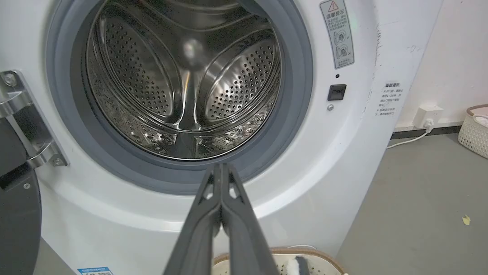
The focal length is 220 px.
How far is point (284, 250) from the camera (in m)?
0.463
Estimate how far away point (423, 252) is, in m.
0.585
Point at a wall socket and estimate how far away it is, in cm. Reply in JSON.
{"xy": [430, 111], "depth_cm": 89.6}
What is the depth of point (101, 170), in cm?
34.4
